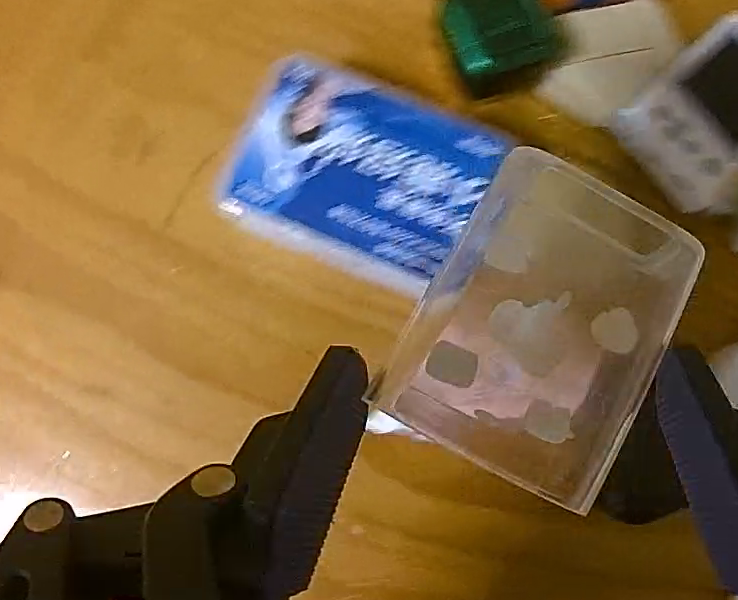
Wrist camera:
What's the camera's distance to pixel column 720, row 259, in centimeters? 22.3 centimeters from the camera.
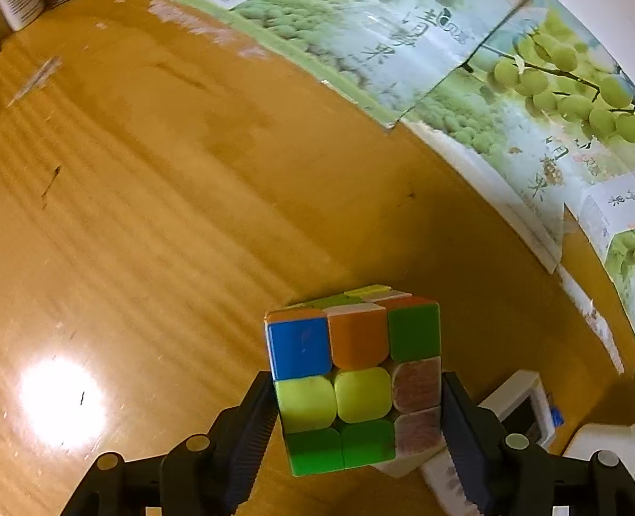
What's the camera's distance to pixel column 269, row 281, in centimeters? 15.7 centimeters from the camera.
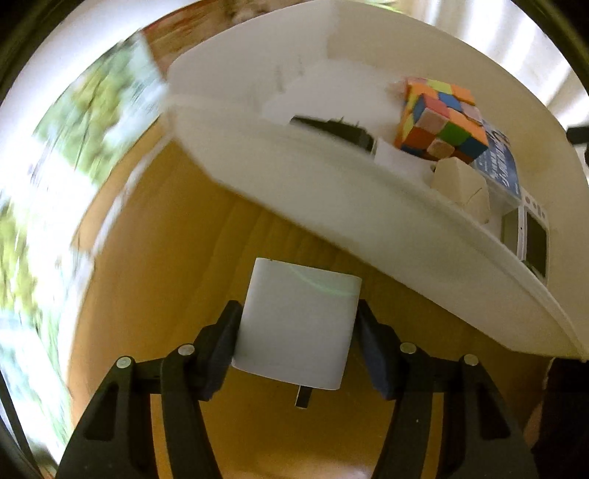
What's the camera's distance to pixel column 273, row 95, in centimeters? 17.0 centimeters from the camera.
